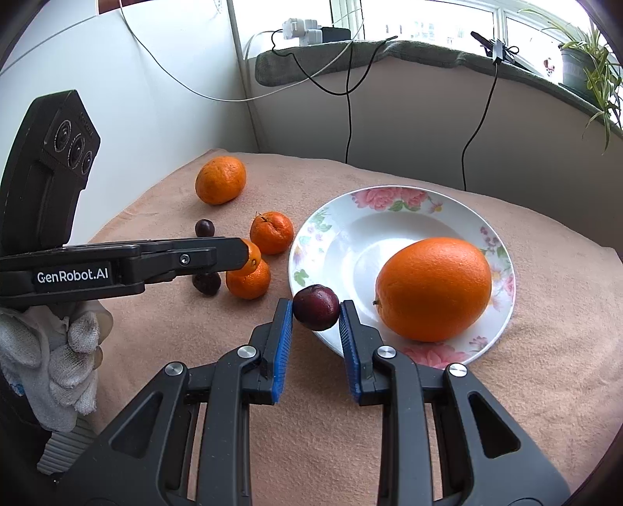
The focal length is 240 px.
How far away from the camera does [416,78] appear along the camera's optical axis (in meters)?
0.300

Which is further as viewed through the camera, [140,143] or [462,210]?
[140,143]

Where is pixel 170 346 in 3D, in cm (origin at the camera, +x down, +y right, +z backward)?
(8.3, -11.9, -16.1)

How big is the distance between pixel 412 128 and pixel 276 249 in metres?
0.334

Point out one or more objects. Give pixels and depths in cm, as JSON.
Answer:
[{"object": "dark plum", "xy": [316, 307], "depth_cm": 11.3}, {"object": "large orange", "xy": [434, 288], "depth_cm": 11.1}]

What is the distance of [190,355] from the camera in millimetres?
155

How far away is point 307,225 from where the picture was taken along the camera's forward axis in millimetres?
201

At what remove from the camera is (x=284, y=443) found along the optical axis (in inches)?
4.23

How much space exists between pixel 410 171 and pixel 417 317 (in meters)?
0.379

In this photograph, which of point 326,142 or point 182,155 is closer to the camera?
point 182,155

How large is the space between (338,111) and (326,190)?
0.231 metres

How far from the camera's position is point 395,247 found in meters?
0.206

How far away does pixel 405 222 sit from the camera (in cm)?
21.6

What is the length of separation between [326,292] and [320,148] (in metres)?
0.443

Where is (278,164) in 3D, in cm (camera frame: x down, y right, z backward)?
(-12.9, -5.5, -36.1)

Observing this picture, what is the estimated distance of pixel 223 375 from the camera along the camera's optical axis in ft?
0.209

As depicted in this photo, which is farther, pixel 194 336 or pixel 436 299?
pixel 194 336

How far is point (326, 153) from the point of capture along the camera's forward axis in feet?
1.620
